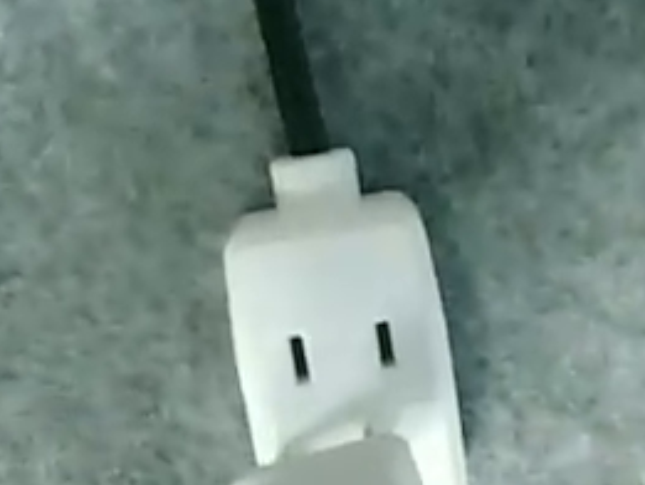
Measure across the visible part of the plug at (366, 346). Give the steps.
Actual size ~ 2.8 cm
Opposite edges: (238, 366), (446, 335)
Size in pixels = sqrt((446 - 238)**2 + (366 - 335)**2) = 210 px
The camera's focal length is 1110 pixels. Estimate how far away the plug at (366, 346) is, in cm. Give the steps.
Depth = focal length * actual size / size in pixels = 1110 * 2.8 / 210 = 14.8 cm
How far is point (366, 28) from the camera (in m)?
0.15
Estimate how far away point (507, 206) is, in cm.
16.3
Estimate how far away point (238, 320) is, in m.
0.15
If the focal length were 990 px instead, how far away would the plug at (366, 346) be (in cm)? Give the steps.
Depth = focal length * actual size / size in pixels = 990 * 2.8 / 210 = 13.2 cm
